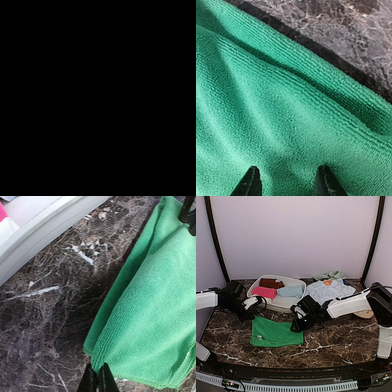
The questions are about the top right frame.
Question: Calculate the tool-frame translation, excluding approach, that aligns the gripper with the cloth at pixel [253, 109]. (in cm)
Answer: left: 1.8 / up: 2.8

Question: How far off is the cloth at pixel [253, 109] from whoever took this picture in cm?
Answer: 10.1

